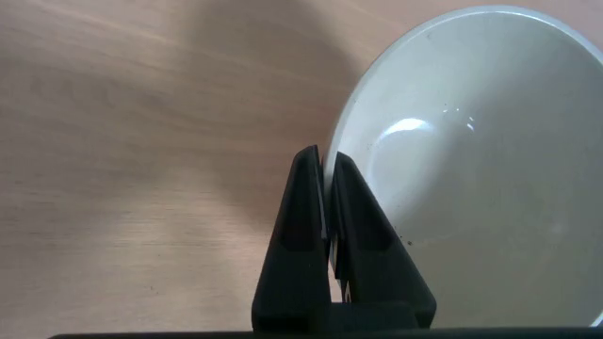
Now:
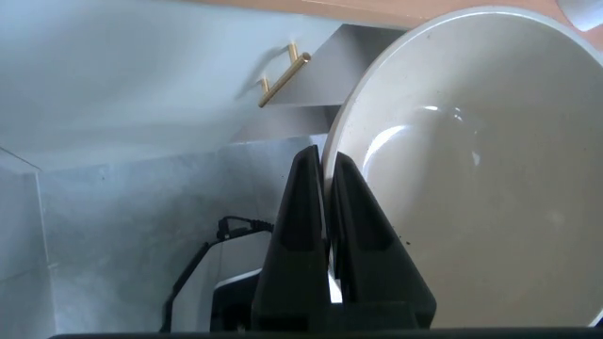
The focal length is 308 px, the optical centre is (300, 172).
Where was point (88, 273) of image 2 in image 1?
out of view
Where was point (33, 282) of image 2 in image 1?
out of view
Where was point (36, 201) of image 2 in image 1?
out of view
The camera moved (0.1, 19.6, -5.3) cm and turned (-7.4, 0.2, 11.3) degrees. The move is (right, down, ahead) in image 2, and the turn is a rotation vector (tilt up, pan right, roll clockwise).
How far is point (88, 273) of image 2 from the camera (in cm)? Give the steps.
Same point in image 1: out of view, so can't triangulate
Estimated depth ≈ 75.3 cm
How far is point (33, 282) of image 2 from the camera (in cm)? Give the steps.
Same point in image 1: out of view, so can't triangulate
Estimated depth ≈ 65.1 cm
